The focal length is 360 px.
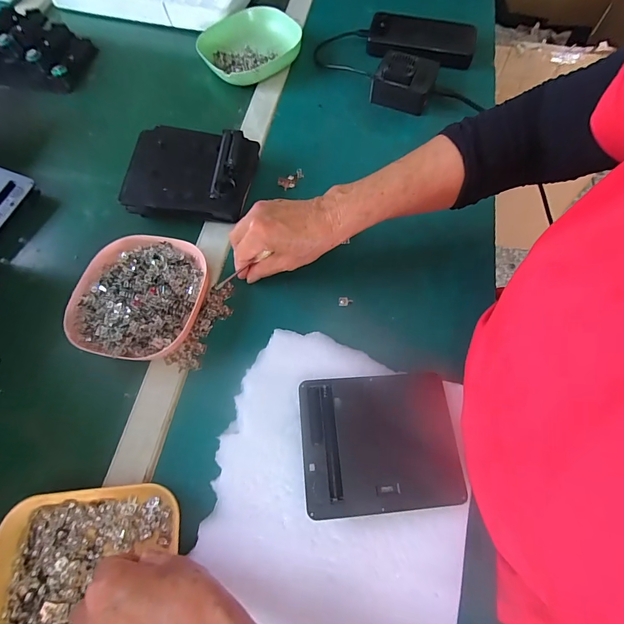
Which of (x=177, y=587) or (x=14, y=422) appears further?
(x=14, y=422)

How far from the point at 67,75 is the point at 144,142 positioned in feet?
0.721

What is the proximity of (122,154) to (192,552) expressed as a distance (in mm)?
479

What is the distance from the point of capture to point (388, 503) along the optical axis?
0.960 feet

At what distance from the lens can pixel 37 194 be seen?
0.466 m

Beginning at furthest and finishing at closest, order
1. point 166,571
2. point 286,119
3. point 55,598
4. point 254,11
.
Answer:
1. point 254,11
2. point 286,119
3. point 55,598
4. point 166,571

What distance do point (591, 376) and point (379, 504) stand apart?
0.182 metres

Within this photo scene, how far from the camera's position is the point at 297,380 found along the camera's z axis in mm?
349

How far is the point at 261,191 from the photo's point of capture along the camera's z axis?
0.487m

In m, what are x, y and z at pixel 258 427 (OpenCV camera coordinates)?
(-0.049, 0.105, 0.331)

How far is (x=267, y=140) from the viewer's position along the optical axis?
19.68 inches

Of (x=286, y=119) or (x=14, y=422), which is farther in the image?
(x=286, y=119)

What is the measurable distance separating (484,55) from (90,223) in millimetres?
601

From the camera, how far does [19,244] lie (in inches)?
17.76

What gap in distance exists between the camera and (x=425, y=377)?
34.1 centimetres

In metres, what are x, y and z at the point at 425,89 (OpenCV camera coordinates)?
(0.151, -0.293, 0.486)

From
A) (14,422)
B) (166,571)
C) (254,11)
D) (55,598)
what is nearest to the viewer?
(166,571)

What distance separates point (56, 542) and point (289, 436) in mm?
206

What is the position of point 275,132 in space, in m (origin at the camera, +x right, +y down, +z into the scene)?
(-0.049, -0.245, 0.504)

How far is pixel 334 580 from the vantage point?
28.0 centimetres

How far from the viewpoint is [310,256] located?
0.356m

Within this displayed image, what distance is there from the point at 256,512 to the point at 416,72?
548 mm

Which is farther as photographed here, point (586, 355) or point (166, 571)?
point (166, 571)
